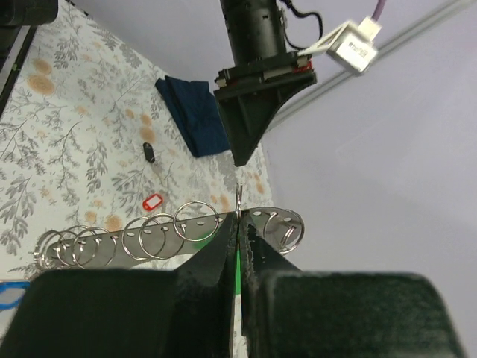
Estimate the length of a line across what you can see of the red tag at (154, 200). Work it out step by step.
Physical span ~ 4.2 cm
Edges: (143, 208), (161, 196)
Span in the image = sqrt((161 - 143)**2 + (208 - 196)**2) = 22 px
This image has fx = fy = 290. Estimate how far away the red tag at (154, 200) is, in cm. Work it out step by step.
Distance = focal length * physical span / span in the image = 290 * 4.2 / 22 = 55.4 cm
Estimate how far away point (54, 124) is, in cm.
45.6
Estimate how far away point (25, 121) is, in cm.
42.4
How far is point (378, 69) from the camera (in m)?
0.87
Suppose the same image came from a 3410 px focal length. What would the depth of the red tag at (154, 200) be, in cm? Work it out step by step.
Distance = focal length * physical span / span in the image = 3410 * 4.2 / 22 = 651.0 cm
